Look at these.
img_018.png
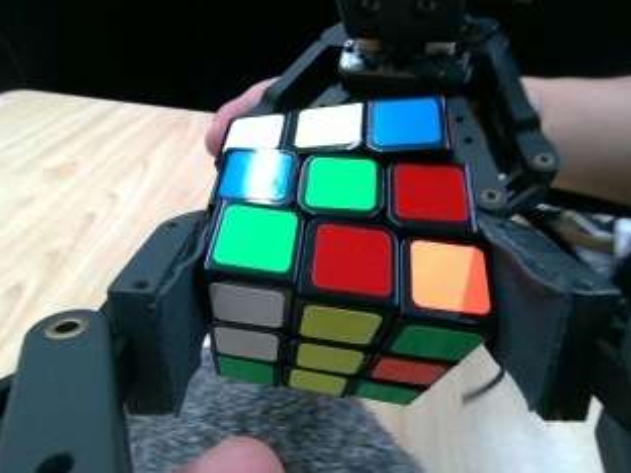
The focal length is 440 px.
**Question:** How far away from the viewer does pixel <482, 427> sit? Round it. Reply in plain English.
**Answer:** Somewhere near 22 centimetres.

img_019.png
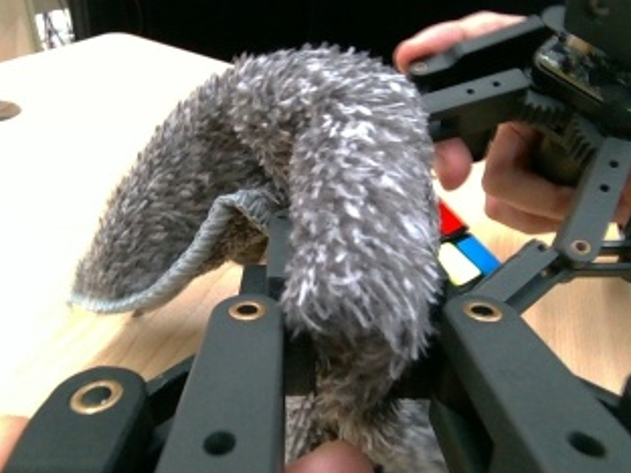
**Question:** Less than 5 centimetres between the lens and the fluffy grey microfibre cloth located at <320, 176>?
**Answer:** no

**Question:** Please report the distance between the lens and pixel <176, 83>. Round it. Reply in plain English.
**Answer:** Somewhere near 46 centimetres.

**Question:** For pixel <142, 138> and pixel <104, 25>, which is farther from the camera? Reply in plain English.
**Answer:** I'd go with pixel <104, 25>.

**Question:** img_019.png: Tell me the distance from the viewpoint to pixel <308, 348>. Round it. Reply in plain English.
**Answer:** 8 centimetres or so.

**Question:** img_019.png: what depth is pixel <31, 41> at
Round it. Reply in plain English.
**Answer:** It's 152 centimetres away.

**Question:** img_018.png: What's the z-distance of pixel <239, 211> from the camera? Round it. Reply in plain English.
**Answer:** It's 9 centimetres away.

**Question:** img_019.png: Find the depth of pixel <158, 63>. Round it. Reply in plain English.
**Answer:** 49 centimetres from the camera.

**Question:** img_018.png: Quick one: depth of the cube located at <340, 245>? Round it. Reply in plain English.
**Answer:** It's 9 centimetres away.

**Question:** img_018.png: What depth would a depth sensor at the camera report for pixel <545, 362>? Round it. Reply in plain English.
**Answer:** It's roughly 7 centimetres from the lens.

